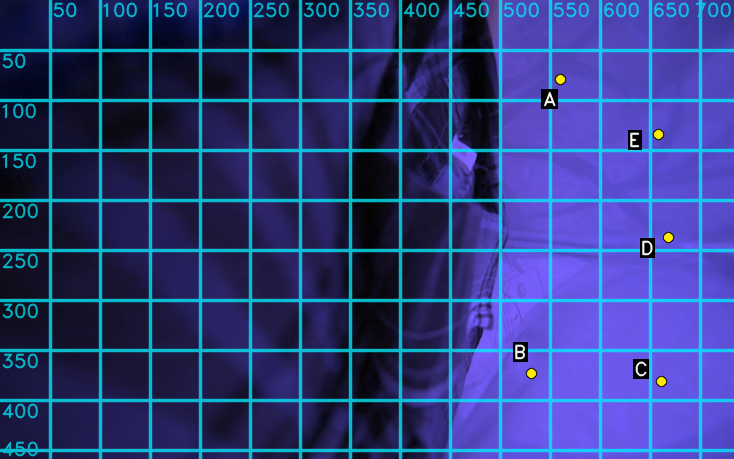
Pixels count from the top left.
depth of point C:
0.25m
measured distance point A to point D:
0.31m
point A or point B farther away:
point A
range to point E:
0.41m
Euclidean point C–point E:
0.37m
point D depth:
0.44m
